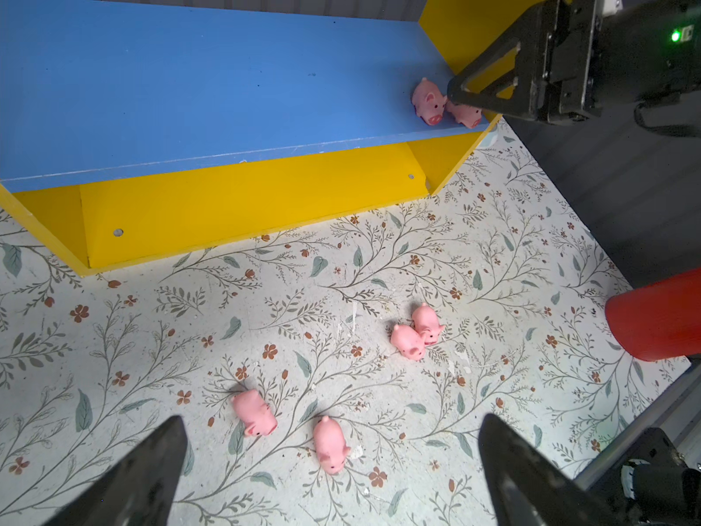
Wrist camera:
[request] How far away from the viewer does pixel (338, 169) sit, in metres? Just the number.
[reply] 0.463
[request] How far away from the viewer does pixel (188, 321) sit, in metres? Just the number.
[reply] 0.317
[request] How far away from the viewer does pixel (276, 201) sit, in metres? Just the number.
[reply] 0.405
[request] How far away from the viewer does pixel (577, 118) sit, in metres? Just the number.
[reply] 0.235
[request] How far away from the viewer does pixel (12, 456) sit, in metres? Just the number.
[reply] 0.231
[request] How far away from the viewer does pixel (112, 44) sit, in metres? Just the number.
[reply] 0.261
